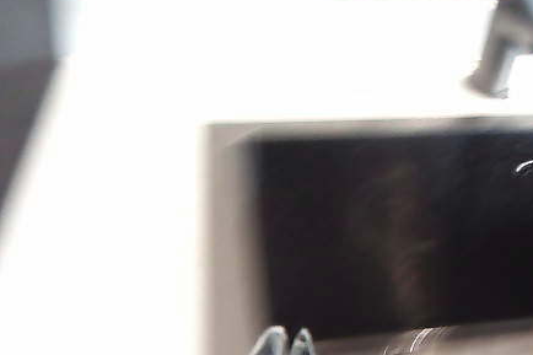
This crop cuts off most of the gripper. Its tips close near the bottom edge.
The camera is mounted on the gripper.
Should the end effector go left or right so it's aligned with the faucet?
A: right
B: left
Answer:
A: right
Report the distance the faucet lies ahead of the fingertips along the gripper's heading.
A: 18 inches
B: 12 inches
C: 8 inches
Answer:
B: 12 inches
